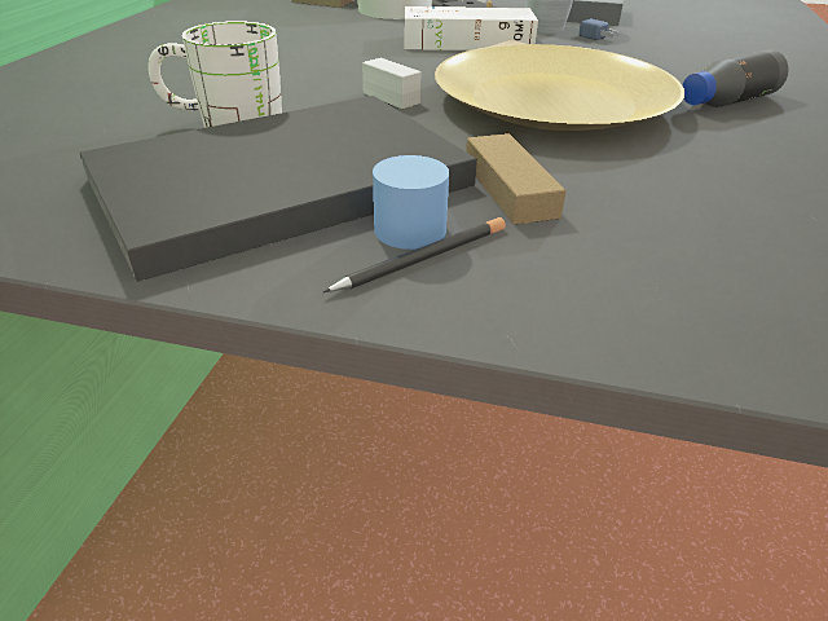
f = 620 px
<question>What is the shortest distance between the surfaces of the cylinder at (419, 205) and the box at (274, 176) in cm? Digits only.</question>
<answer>0.7</answer>
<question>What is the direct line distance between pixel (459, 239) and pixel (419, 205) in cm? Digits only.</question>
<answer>3.8</answer>
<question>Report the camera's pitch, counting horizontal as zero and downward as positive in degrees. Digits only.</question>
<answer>38</answer>
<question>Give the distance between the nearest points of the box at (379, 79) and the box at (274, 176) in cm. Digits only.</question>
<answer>3.8</answer>
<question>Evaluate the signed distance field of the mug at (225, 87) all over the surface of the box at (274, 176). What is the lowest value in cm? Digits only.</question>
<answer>0.9</answer>
